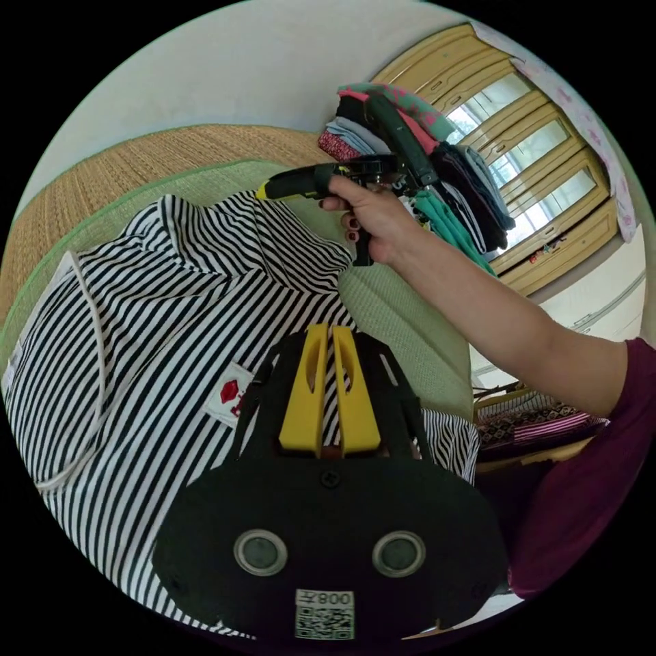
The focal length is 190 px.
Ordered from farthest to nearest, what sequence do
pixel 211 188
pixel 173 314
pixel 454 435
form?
pixel 454 435 > pixel 211 188 > pixel 173 314

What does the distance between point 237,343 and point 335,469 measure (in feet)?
0.701

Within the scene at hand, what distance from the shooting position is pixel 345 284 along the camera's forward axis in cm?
37.2

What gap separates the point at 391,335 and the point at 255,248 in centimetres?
31.2

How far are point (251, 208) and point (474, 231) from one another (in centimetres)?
85.3

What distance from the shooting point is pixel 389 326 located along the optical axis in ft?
1.337

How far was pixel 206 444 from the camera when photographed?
168mm

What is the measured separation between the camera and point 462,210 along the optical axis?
1.912ft

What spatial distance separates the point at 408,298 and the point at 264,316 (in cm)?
38.9

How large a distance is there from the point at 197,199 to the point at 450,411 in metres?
0.735

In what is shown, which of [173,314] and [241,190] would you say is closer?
[173,314]

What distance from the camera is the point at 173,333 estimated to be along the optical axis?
0.185 m

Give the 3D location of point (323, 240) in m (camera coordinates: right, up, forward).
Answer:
(-0.013, 0.196, 0.377)

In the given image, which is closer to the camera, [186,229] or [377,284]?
[186,229]

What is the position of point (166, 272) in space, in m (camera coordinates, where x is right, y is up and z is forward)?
(-0.213, 0.079, 0.189)

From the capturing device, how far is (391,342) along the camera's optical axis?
1.291 feet

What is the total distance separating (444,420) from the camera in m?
0.392

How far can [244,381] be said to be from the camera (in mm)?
217

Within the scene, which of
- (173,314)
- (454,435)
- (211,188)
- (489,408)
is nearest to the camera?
(173,314)

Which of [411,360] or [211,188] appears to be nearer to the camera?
[211,188]

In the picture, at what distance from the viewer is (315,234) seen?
37.1 cm

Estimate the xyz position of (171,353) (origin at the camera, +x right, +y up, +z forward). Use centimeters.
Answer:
(-18.2, -2.2, 17.6)

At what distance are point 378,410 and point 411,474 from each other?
2.9cm
